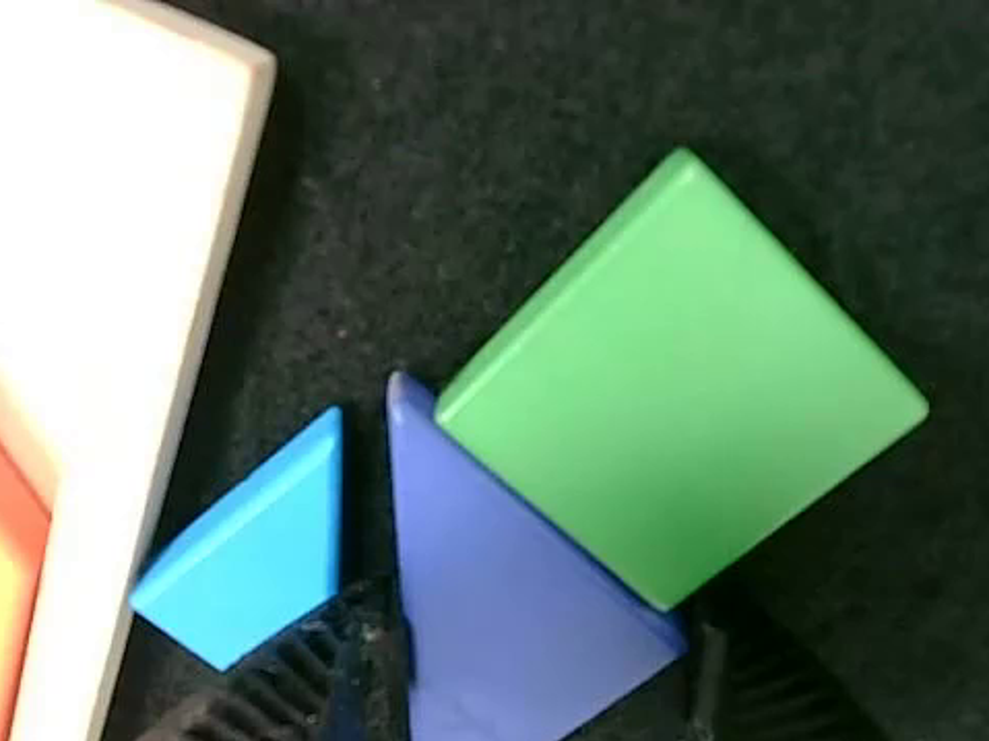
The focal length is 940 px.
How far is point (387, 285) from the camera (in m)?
0.096
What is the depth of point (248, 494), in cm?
10.6
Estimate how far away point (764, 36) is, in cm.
8.3
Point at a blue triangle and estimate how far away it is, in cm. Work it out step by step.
Location: (252, 566)
Opposite edges: (225, 494), (317, 605)
Apparent span = √((317 - 225)² + (605 - 494)²) = 144 px
Physical span ≈ 1.7 cm
Depth = focal length × physical span / apparent span = 940 × 1.7 / 144 = 11.1 cm
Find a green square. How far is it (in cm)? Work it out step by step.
Location: (678, 393)
Opposite edges: (558, 524), (808, 274)
Apparent span = √((808 - 558)² + (524 - 274)²) = 354 px
Physical span ≈ 3.5 cm
Depth = focal length × physical span / apparent span = 940 × 3.5 / 354 = 9.3 cm
